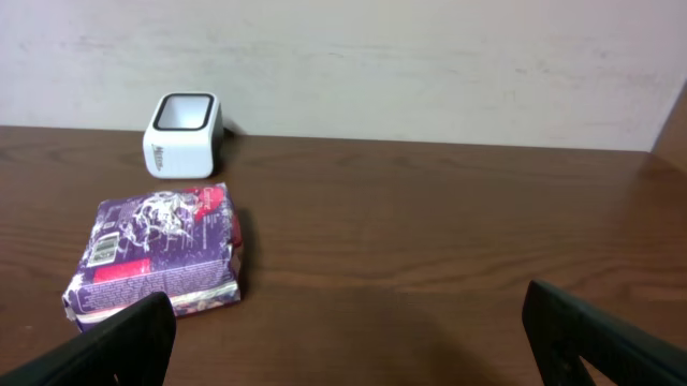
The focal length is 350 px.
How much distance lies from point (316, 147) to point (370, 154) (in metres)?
0.092

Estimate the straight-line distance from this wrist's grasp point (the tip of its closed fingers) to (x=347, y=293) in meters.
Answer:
0.226

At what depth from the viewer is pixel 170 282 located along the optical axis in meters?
0.254

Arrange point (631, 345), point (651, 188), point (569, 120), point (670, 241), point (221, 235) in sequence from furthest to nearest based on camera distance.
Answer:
point (569, 120)
point (651, 188)
point (670, 241)
point (221, 235)
point (631, 345)

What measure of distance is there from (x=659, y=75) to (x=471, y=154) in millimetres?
319

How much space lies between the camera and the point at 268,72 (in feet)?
1.843

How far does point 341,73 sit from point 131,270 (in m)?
0.425

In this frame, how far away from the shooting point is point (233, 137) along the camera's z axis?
0.604 m

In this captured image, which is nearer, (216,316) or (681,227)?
(216,316)

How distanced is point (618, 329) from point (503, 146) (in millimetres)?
606

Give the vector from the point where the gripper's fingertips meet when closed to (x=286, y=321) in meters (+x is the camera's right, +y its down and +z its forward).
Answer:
(-0.044, 0.072, 0.191)

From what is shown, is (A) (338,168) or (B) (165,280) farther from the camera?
(A) (338,168)

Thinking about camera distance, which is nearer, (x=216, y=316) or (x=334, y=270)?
(x=216, y=316)

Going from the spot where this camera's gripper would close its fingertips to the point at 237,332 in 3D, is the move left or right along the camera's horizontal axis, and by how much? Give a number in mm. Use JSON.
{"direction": "left", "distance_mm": 81}

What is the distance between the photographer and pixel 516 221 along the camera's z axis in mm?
417

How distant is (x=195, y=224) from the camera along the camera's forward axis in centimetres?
29.6

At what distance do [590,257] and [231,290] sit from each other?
36.4cm

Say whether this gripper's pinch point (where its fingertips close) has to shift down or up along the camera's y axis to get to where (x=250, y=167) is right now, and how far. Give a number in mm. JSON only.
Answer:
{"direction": "up", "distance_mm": 70}

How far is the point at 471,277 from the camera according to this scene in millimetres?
334

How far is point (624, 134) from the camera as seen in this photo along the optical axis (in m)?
0.602

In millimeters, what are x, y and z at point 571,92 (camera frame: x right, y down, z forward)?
(380, -163, 567)

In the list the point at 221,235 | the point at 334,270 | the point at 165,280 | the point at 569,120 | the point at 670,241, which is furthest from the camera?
the point at 569,120

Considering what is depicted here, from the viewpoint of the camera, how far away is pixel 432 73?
0.557 m

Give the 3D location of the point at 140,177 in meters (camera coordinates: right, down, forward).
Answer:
(-0.275, -0.019, 0.476)

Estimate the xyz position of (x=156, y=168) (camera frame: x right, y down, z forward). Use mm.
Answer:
(-245, -30, 460)

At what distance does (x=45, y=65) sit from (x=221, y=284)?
562 mm

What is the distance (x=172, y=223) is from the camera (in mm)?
296
